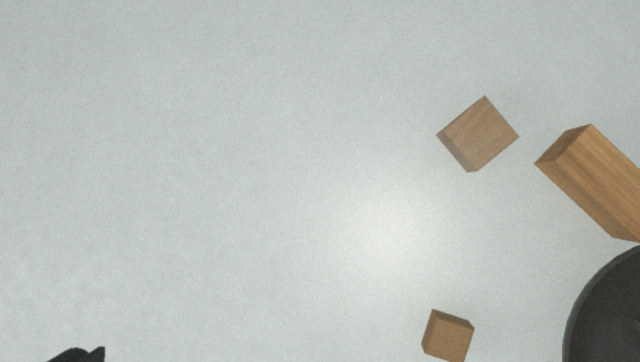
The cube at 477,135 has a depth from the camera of 0.39 m.
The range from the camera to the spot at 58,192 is 0.46 m.
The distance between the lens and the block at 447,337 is 0.40 m.
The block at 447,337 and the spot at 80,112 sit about 0.35 m from each other.
